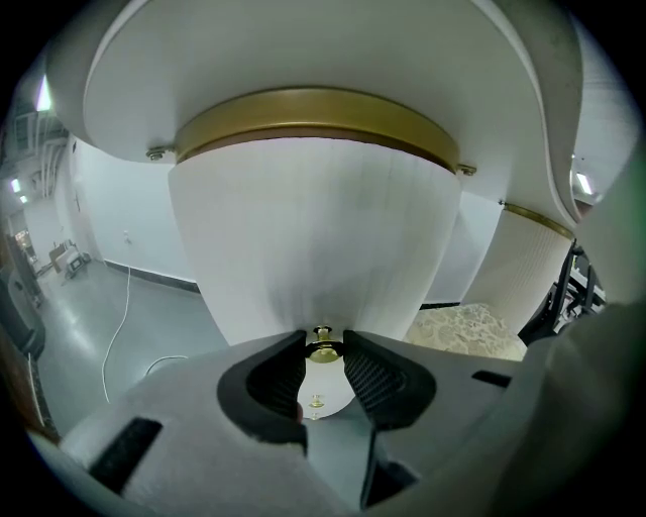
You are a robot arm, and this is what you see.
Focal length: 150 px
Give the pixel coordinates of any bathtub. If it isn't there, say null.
null
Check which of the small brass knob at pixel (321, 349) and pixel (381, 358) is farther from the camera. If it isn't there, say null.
The small brass knob at pixel (321, 349)
